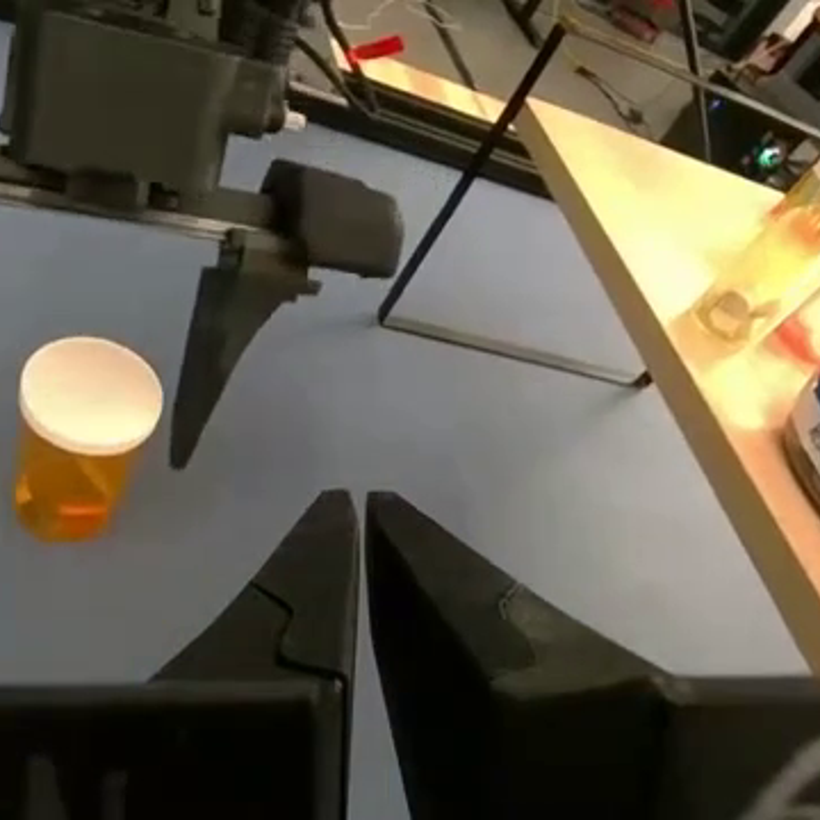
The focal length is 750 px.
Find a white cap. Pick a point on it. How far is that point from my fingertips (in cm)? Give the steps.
Where the fingertips would meet: pixel (375, 536), depth ≈ 10.9 cm
White cap: pixel (92, 397), depth ≈ 23.7 cm
Forward = object depth − fingertip depth = 23.7 − 10.9 = 12.8 cm
Right of the fingertips ≈ -7.8 cm
Down from the fingertips ≈ -2.2 cm
Total distance = √(forward² + right² + down²) = √(12.8² + (-7.8)² + (-2.2)²) = 15.1 cm
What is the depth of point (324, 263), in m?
0.23
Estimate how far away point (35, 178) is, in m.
0.21
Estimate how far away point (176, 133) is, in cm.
16.8
